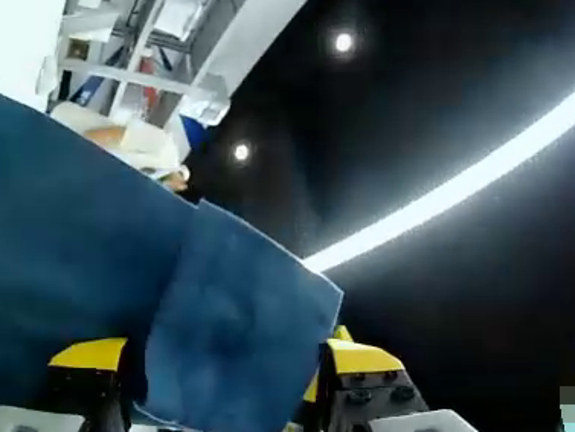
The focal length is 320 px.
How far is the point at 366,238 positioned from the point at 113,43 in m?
2.682

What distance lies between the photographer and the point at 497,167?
130.2 centimetres

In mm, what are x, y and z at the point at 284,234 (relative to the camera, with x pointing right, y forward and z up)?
(-28, 3211, -180)

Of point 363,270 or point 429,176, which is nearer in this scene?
point 429,176

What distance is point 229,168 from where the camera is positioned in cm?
388.5

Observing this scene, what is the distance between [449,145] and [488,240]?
2.247ft

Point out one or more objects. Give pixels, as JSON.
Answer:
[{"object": "blue garment", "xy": [20, 249]}]

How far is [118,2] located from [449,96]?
106.06 inches

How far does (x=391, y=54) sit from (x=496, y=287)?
6.115 ft

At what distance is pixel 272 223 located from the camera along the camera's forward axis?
3340mm

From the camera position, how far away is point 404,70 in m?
2.181

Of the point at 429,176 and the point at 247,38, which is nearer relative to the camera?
the point at 429,176

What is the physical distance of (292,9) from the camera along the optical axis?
2591mm

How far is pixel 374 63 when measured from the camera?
7.765ft

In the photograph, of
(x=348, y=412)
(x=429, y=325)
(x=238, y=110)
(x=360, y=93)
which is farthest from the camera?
(x=238, y=110)

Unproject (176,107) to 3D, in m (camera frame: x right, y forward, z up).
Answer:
(-0.984, 2.687, 0.986)

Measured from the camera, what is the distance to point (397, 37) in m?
2.179

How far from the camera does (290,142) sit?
10.258 ft
